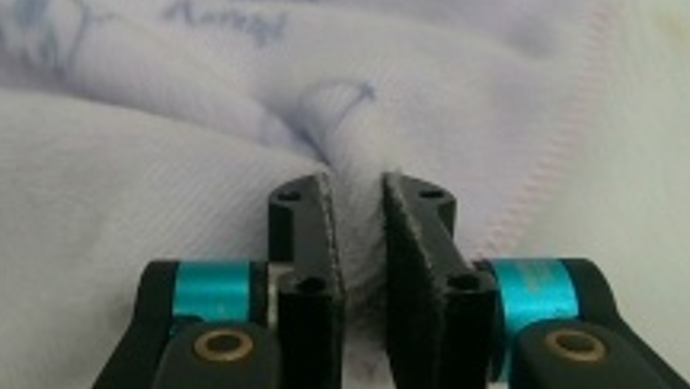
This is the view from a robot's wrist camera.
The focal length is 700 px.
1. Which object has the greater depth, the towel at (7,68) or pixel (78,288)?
The towel at (7,68)
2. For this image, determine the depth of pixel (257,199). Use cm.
~13.1 centimeters
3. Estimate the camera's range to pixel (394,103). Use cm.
~14.3 centimeters
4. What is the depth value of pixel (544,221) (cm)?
~14.0 centimeters
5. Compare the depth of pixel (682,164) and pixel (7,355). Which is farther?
Pixel (682,164)
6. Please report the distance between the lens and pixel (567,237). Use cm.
~14.1 centimeters
